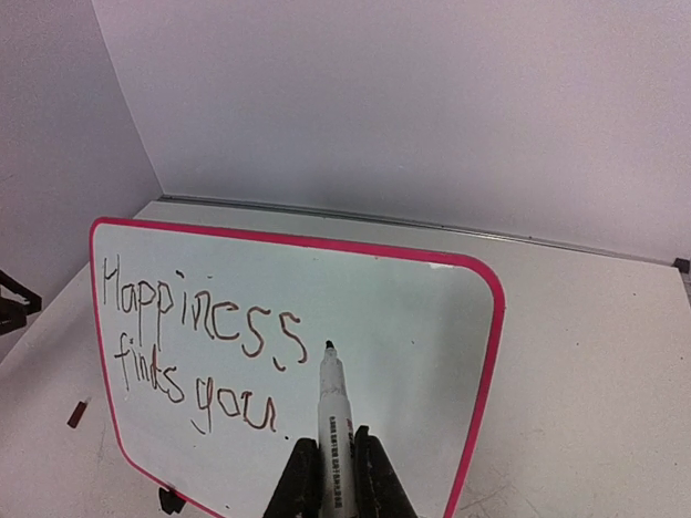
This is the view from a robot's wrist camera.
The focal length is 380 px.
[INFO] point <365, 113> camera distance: 56.6 centimeters
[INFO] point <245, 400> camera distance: 25.4 centimeters
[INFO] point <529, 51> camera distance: 40.7 centimeters
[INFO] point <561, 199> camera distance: 52.3 centimeters
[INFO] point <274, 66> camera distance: 56.5 centimeters
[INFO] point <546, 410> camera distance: 36.0 centimeters
